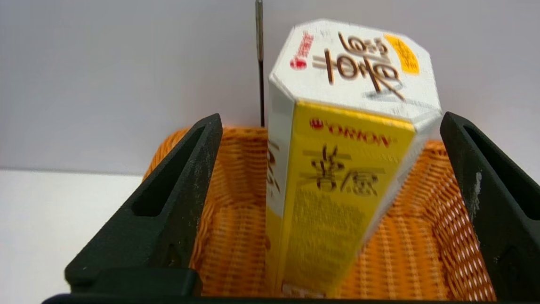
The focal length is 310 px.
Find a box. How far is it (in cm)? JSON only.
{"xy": [339, 176], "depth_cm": 12.1}
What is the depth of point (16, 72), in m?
0.247
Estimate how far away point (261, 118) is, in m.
0.289
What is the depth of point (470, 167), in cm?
9.6
